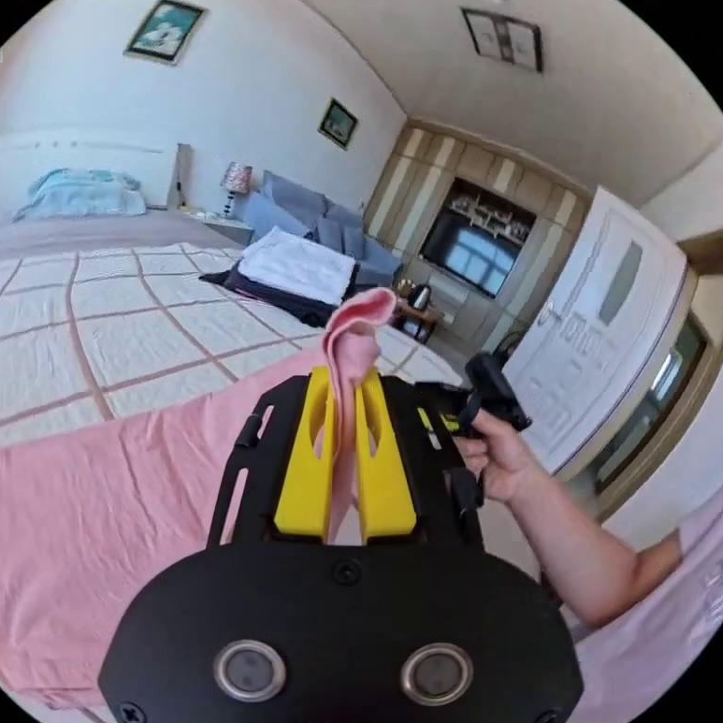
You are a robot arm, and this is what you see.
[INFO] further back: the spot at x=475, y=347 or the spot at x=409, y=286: the spot at x=475, y=347
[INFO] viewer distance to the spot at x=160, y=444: 0.21 m
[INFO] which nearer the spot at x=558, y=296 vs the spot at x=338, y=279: the spot at x=338, y=279
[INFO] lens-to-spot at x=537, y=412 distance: 1.73 m
